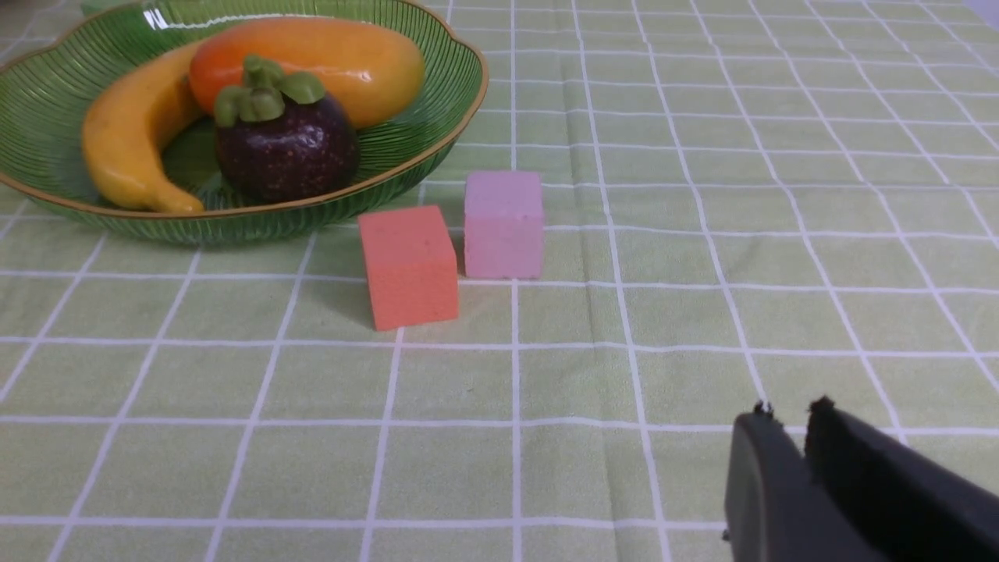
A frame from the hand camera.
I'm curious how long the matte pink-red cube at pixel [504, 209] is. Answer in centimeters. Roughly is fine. 5 cm
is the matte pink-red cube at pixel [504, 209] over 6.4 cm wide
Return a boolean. false
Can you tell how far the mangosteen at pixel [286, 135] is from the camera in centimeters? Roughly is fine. 31 cm
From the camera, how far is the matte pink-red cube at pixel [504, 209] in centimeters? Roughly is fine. 30 cm
